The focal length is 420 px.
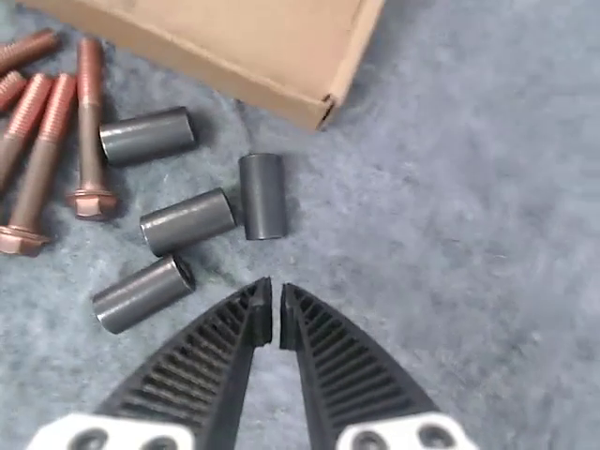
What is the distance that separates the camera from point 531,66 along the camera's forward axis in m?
0.204

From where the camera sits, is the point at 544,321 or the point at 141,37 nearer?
the point at 141,37

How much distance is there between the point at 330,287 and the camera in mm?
182

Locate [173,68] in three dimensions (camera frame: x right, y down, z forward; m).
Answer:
(-0.058, -0.067, 0.181)

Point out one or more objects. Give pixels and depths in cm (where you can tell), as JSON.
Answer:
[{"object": "box", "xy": [322, 98]}, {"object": "sleeves", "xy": [188, 220], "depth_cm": 16.4}]

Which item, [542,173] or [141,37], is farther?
[542,173]

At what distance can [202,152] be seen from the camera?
0.182 m

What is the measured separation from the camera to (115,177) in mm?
177

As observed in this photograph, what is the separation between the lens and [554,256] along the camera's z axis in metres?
0.194

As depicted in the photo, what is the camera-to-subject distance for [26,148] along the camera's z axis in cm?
17.3

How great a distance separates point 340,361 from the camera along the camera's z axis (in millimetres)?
96

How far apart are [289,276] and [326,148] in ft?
0.193

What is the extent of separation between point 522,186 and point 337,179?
0.087 metres

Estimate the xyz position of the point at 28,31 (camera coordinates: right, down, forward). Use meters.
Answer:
(-0.121, -0.084, 0.181)

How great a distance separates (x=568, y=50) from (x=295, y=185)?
0.152 meters

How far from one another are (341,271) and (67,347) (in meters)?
0.115

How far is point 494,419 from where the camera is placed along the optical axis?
18.5cm
